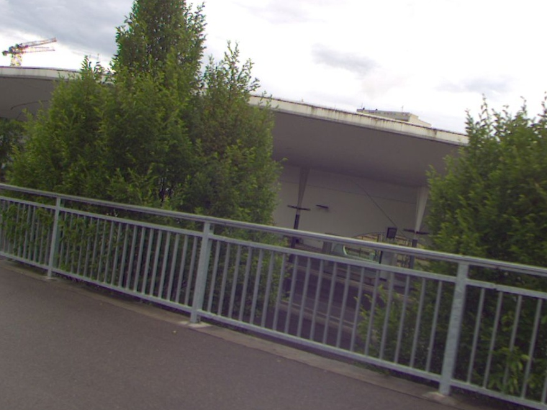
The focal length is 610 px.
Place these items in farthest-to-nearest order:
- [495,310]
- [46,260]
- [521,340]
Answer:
[46,260], [495,310], [521,340]

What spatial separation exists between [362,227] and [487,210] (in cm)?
4848

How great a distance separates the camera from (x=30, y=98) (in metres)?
21.3

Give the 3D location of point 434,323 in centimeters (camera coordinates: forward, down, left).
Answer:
(515, 97, -137)

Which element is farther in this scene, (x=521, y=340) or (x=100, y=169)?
(x=100, y=169)

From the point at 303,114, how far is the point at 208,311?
9346mm

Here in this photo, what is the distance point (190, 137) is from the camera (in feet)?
23.9

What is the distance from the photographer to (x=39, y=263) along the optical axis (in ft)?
26.7

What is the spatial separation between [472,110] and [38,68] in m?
16.3

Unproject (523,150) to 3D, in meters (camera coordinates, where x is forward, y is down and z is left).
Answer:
(4.50, -0.39, -1.87)

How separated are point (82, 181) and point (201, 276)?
2.21m

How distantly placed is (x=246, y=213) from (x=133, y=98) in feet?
5.76

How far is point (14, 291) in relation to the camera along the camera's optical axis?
6.60m

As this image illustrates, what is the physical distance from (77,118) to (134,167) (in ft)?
3.22

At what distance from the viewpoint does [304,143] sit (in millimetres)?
18029

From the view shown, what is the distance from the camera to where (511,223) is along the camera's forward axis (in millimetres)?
4550

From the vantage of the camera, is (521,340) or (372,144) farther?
(372,144)

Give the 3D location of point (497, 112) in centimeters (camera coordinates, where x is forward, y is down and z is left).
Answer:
(515, -76, -191)

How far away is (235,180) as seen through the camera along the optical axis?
23.9 feet

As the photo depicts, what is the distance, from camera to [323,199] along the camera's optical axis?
2186 inches

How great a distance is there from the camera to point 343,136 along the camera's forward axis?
55.0 ft

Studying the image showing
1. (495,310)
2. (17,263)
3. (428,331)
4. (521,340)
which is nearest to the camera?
(521,340)
